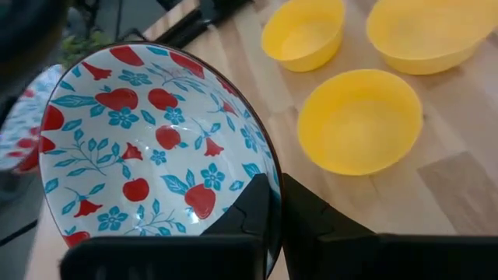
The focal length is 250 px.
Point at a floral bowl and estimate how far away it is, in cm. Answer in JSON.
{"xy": [19, 131], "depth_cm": 28.1}
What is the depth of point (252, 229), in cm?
6.1
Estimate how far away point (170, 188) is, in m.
0.151
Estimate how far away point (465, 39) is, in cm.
26.1
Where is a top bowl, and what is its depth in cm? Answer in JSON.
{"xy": [428, 33], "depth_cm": 28.9}
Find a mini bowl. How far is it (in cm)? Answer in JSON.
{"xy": [360, 120], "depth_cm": 29.5}
